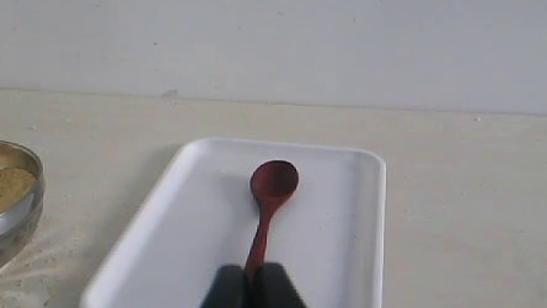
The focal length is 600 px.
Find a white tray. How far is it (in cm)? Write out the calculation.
Position in the image: (196, 223)
Endpoints: (126, 232), (383, 259)
Apparent size = sqrt((383 - 126)^2 + (259 - 232)^2) = 258 px
Actual size: about 19.7 cm
Distance from the camera = focal length * actual size / apparent size = 600 * 19.7 / 258 = 45.8 cm
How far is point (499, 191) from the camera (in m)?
0.533
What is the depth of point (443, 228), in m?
0.486
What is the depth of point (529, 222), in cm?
49.3
